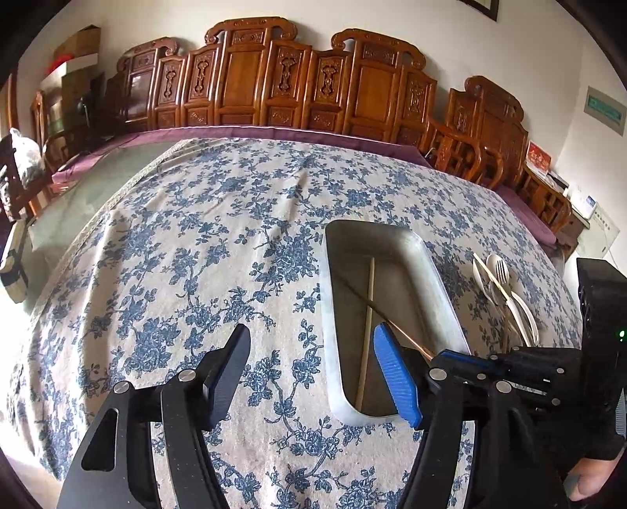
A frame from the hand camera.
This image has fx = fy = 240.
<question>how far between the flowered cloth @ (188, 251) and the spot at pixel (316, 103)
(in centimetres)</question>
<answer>112.1</answer>
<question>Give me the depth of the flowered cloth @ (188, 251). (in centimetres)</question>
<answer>27.7</answer>
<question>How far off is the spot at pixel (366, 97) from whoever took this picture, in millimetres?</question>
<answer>1003</answer>
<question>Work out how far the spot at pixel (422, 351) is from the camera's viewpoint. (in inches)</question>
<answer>8.8</answer>
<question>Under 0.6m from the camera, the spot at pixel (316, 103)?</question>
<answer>No</answer>
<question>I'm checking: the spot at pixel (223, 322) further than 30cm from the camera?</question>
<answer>No</answer>
